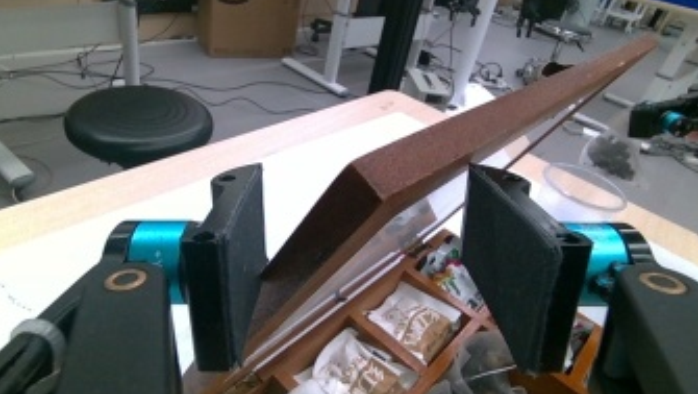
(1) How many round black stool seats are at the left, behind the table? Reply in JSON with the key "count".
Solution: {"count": 1}
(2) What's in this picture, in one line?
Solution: A robot gripper's black fingers are on either side of the raised lid of a compartmented wooden box full of small packets on a table.
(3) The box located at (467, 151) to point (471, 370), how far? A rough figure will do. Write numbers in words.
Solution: Twenty centimetres.
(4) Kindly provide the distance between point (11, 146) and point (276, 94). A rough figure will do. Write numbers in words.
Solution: One hundred eighteen centimetres.
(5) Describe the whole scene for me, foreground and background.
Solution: A wooden box with divided compartments sits on a table with its brown lid tilted open between two black gripper fingers. The compartments hold small packets, and a clear plastic cup stands to the right. Behind the table are a round black stool, a cardboard box and cables on a grey floor.
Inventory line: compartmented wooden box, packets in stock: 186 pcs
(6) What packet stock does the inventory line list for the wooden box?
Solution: 186 pcs
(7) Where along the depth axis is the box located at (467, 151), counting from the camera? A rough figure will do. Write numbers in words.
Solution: Ten centimetres.
